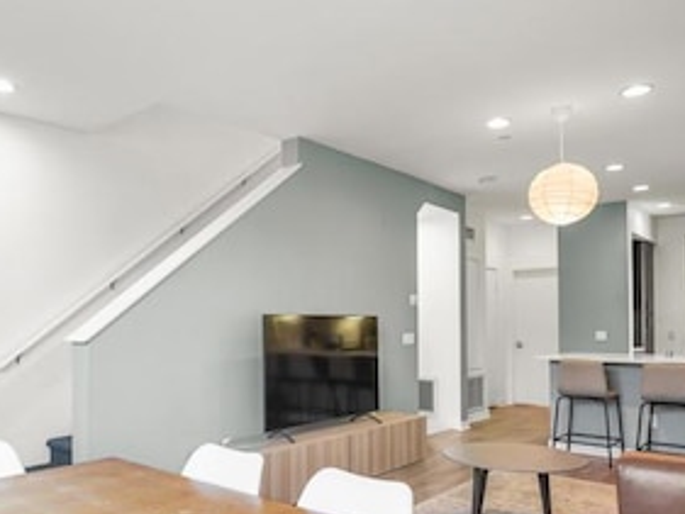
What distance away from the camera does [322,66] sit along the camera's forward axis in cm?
367

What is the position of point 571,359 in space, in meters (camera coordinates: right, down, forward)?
(1.98, 0.96, 5.62)

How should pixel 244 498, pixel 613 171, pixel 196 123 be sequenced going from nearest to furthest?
pixel 244 498 → pixel 196 123 → pixel 613 171

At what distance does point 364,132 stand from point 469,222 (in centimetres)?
381

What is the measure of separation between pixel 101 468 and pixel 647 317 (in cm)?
843

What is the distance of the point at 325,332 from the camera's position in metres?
4.60

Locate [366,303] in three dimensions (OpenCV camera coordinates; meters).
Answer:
(0.17, 0.46, 5.62)

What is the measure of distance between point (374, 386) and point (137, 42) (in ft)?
10.3

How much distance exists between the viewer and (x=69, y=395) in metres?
4.30

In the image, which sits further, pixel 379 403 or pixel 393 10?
pixel 379 403

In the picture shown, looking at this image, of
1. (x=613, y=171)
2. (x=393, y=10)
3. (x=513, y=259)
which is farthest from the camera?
(x=513, y=259)

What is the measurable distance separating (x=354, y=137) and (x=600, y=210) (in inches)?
164

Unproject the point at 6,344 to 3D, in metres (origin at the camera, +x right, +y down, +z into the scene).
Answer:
(-2.45, 0.64, 3.97)

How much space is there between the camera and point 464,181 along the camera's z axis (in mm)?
6690

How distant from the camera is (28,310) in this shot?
4.11 meters

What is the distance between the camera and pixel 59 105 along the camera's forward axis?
405cm

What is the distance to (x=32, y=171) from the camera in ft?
14.0

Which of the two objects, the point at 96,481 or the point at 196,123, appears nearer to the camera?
the point at 96,481

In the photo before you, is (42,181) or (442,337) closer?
(42,181)

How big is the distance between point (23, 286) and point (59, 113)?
1283mm

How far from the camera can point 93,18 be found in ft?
9.67

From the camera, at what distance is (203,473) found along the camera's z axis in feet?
6.88

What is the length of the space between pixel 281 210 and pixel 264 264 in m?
0.48
